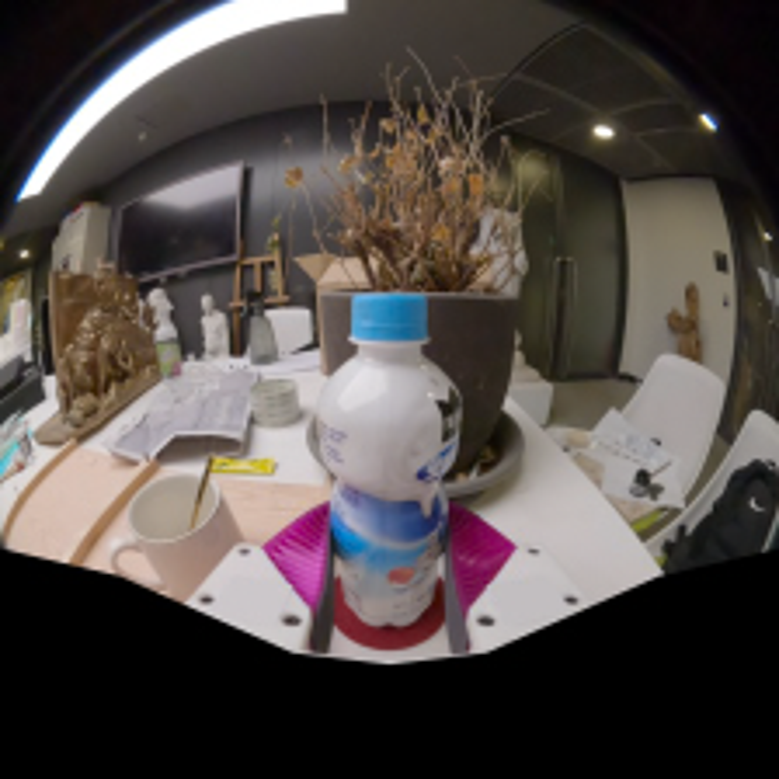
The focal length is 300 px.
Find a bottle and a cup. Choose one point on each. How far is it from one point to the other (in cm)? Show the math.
Bottle: pixel (387, 419), depth ≈ 9.3 cm
Cup: pixel (161, 516), depth ≈ 17.6 cm
Difference in the image plane ≈ 21.1 cm
Depth difference = 17.6 - 9.3 = 8.3 cm
Total distance = sqrt(difference in the image plane^2 + depth difference^2) = sqrt(21.1^2 + 8.3^2) = 22.7 cm
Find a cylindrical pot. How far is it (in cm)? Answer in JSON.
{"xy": [471, 335], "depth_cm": 25.5}
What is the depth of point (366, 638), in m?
0.151
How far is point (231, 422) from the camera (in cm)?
42.2
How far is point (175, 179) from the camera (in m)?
1.710
